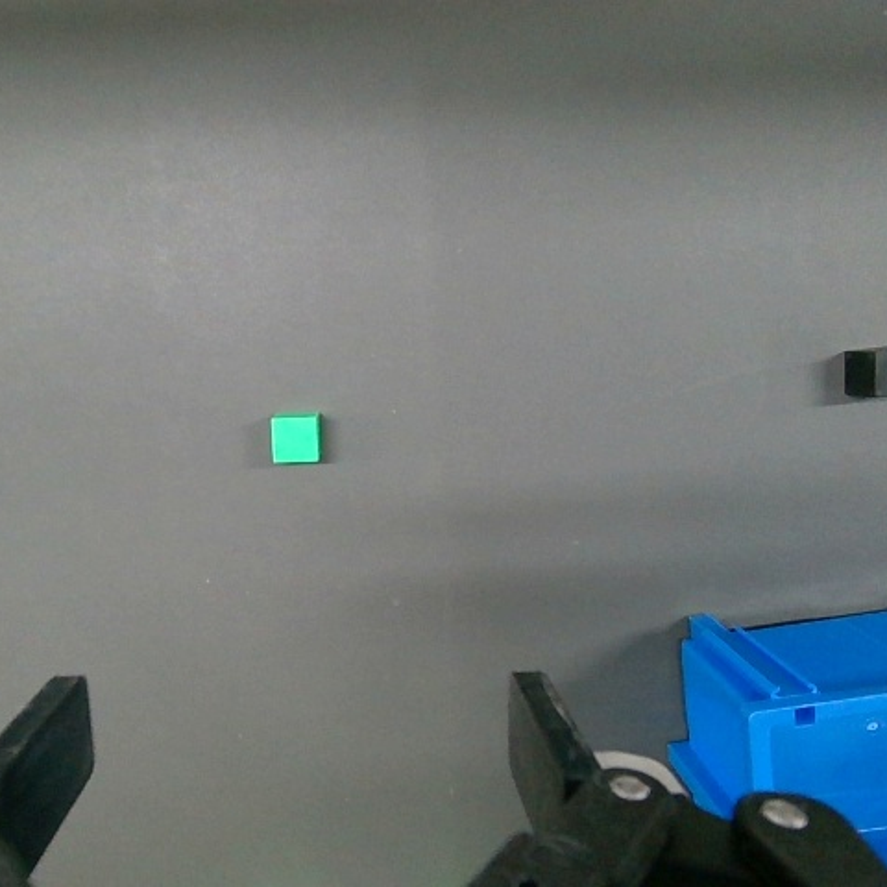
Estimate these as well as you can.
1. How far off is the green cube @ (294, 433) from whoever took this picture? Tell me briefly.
Roughly 21.8 inches.
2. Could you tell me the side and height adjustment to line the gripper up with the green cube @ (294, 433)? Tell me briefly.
Roughly 1.2 inches to the left and 1.6 inches up.
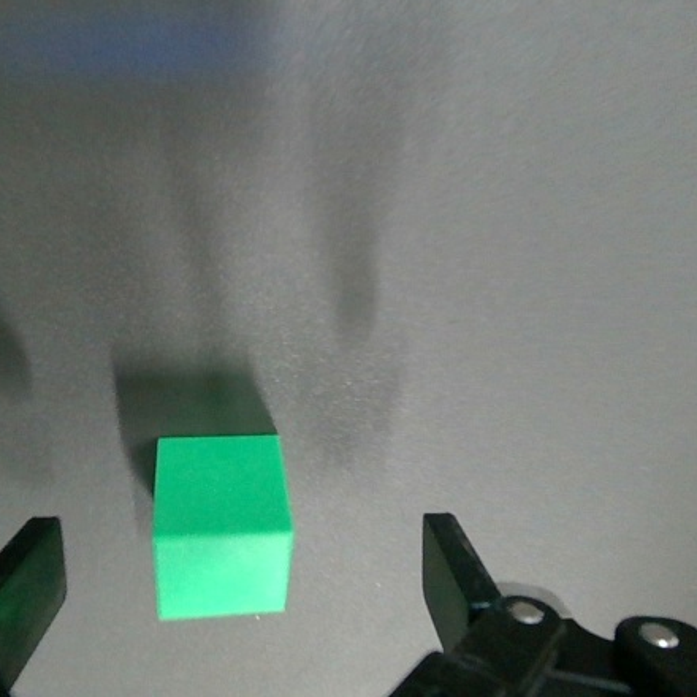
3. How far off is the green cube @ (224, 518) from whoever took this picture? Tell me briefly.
Roughly 6.0 inches.
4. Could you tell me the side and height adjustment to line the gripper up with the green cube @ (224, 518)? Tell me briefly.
Roughly 0.2 inches to the left and 0.6 inches up.
